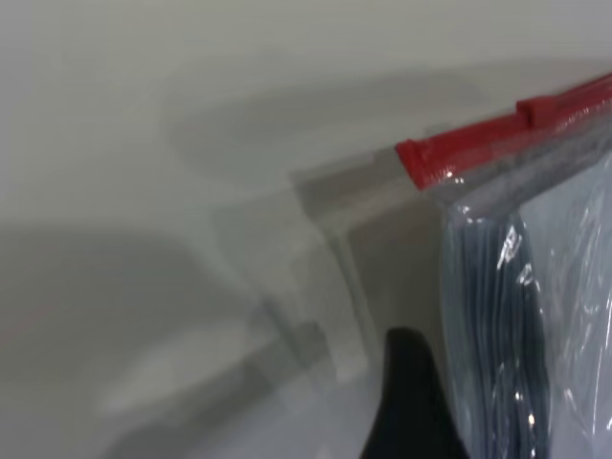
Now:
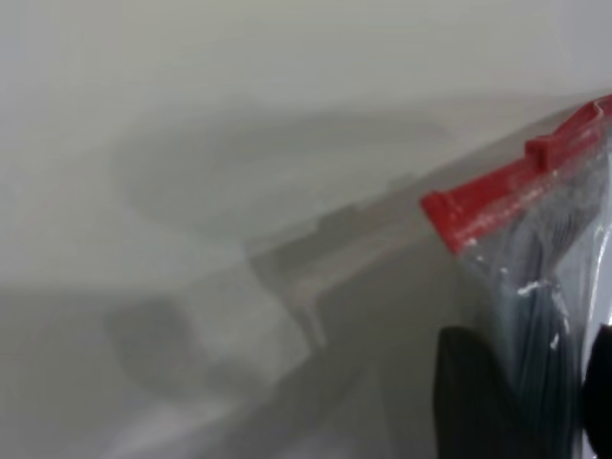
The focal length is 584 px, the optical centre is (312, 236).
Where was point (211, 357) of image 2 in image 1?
[274, 290]
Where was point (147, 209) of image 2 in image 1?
[223, 160]
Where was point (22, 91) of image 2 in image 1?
[121, 52]
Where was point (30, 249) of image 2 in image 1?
[128, 189]
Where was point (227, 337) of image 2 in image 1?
[287, 274]
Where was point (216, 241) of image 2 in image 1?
[279, 190]
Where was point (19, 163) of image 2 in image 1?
[119, 116]
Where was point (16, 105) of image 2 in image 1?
[116, 65]
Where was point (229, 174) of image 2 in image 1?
[292, 131]
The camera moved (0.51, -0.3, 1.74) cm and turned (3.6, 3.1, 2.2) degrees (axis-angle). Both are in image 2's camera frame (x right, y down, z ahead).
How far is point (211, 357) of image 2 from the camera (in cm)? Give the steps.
Match in image 1: (274, 290)
Lens distortion: small
Without the rotation = (274, 290) rotated by (-3.6, -3.1, -2.2) degrees = (245, 330)
Shift in x = 245 − 211 = 34 px
Pixels from centre = 245 − 312 = -67 px
Depth = (focal length × move right − pixels from centre × move ahead) ÷ shift = (584 × 0.51 − (-67) × 1.74) ÷ 34 = (297.84 − (-116.58)) ÷ 34 = 414.42 ÷ 34 = 12.2 cm
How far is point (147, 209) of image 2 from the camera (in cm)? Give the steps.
Match in image 1: (223, 160)
Lens distortion: small
Without the rotation = (223, 160) rotated by (-3.6, -3.1, -2.2) degrees = (189, 201)
Shift in x = 189 − 147 = 42 px
Pixels from centre = 189 − 312 = -123 px
Depth = (focal length × move right − pixels from centre × move ahead) ÷ shift = (584 × 0.51 − (-123) × 1.74) ÷ 42 = (297.84 − (-214.02)) ÷ 42 = 511.86 ÷ 42 = 12.2 cm
